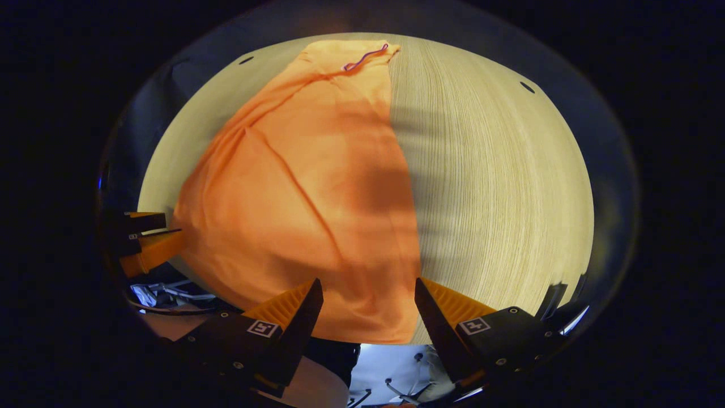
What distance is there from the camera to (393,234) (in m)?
0.160

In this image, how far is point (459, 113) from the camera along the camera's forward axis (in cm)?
18.1

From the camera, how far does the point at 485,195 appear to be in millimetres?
161

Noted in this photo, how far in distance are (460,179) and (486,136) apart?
87mm

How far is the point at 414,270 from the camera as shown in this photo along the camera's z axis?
15.4cm

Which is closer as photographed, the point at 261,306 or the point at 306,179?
the point at 261,306

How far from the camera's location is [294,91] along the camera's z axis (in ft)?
0.596

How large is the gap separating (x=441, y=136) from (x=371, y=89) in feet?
0.366

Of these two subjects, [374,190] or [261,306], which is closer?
[261,306]

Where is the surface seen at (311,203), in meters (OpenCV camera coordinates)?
(-0.048, -0.005, 0.163)

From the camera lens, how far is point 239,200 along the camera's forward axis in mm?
167

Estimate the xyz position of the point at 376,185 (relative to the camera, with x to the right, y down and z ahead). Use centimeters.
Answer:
(1.2, -2.5, 16.6)

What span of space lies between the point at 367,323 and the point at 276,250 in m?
0.121

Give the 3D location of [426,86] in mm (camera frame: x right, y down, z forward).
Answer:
(91, -200, 195)

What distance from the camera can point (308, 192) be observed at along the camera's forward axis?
0.542ft

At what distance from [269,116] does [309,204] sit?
0.147m

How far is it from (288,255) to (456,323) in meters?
0.152

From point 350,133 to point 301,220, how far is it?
109 millimetres

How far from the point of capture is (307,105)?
7.00 inches

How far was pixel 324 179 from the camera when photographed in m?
0.167
